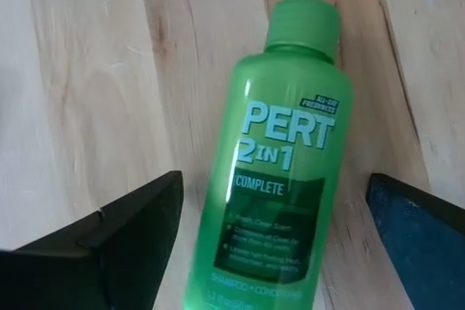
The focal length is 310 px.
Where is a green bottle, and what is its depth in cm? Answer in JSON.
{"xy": [282, 136], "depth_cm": 8.2}
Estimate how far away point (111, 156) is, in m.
0.11
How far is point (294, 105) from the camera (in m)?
0.08
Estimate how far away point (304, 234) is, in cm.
8.3
